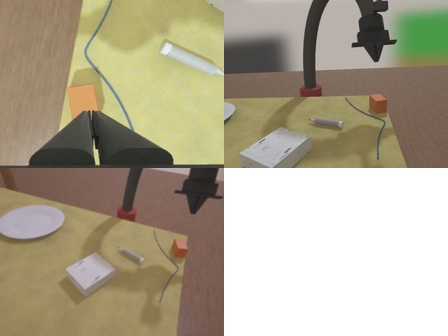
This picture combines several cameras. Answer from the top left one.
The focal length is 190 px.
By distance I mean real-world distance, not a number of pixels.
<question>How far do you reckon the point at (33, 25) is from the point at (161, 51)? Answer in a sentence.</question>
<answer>distance from the point at (33, 25) to the point at (161, 51) is roughly 1.102 metres</answer>
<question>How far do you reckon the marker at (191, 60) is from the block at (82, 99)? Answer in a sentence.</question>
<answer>distance from the marker at (191, 60) to the block at (82, 99) is roughly 0.168 metres</answer>
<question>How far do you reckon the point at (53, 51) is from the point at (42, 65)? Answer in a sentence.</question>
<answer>distance from the point at (53, 51) to the point at (42, 65) is roughly 0.113 metres</answer>
